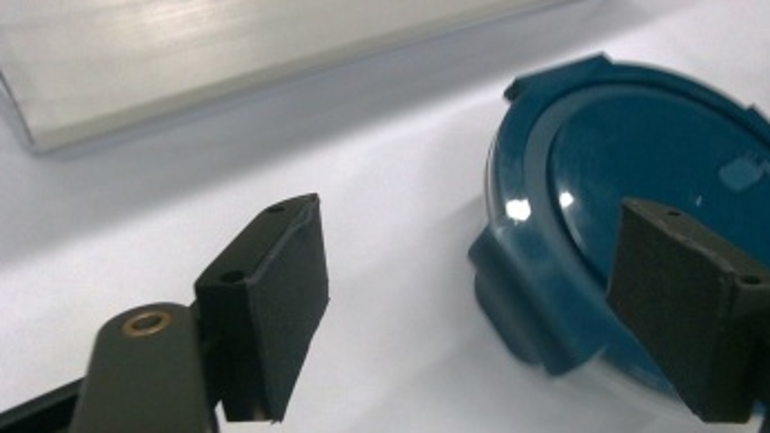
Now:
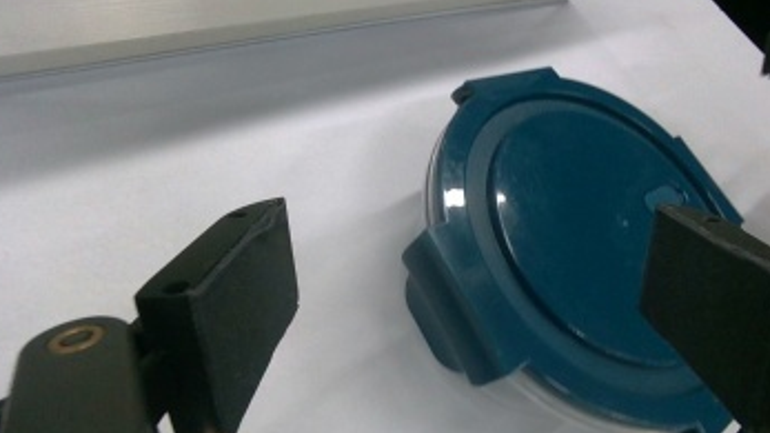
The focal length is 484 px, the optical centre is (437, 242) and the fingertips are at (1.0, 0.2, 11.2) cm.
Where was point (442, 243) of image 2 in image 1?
[505, 237]
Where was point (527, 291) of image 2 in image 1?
[596, 278]
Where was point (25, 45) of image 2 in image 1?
[123, 102]
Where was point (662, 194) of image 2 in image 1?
[739, 167]
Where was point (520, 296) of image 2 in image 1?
[590, 283]
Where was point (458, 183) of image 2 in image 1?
[516, 178]
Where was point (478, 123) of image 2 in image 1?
[531, 117]
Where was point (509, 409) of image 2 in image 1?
[595, 404]
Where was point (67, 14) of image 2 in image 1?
[154, 70]
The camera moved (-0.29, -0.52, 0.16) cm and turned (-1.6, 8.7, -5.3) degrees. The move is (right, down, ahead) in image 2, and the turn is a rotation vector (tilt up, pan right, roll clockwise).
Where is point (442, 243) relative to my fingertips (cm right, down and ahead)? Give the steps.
Match in image 1: (505, 237)
Lens distortion: small
Corrected for the turn = (505, 237) rotated by (1.6, -8.7, 5.3) degrees = (432, 226)
Shift in y = 226 - 243 = -17 px
Pixels from centre = 226 - 242 = -16 px
Depth = (focal length * move down - pixels from centre * move ahead) / shift = (484 * (-0.52) - (-16) * 0.16) / (-17) = (-251.68 - (-2.56)) / (-17) = -249.12 / (-17) = 14.7 cm
Right of the camera = (x - centre x) * depth / focal length = (442 - 437) * 14.7 / 484 = 0.2 cm
Down from the camera = (y - centre y) * depth / focal length = (243 - 242) * 14.7 / 484 = 0.0 cm
Offset = (right, down, depth) - fingertips = (0.2, 0.0, 14.7) - (1.0, 0.2, 11.2) = (-0.8, -0.2, 3.5) cm
Is that point where the fingertips would close? no
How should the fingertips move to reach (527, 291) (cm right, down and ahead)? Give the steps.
Match in image 1: (596, 278)
Lens distortion: small
Corrected for the turn = (596, 278) rotated by (1.6, -8.7, 5.3) degrees = (515, 274)
Shift in y = 274 - 291 = -17 px
Pixels from centre = 274 - 242 = 32 px
Depth = (focal length * move down - pixels from centre * move ahead) / shift = (484 * (-0.52) - 32 * 0.16) / (-17) = (-251.68 - 5.12) / (-17) = -256.8 / (-17) = 15.1 cm
Right of the camera = (x - centre x) * depth / focal length = (527 - 437) * 15.1 / 484 = 2.8 cm
Down from the camera = (y - centre y) * depth / focal length = (291 - 242) * 15.1 / 484 = 1.5 cm
Offset = (right, down, depth) - fingertips = (2.8, 1.5, 15.1) - (1.0, 0.2, 11.2) = (1.8, 1.3, 3.9) cm
Is that point where the fingertips would close? no
